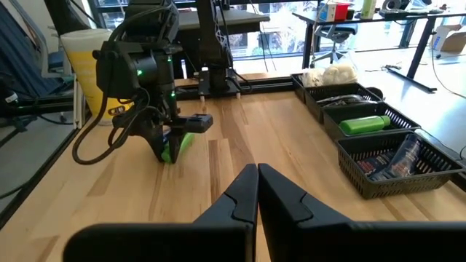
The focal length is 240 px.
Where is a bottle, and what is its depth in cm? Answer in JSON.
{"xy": [369, 124], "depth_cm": 47.3}
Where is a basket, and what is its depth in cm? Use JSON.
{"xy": [406, 185], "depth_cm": 35.8}
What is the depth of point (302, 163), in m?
0.454
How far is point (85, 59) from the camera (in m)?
0.507
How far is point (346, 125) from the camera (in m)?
0.477
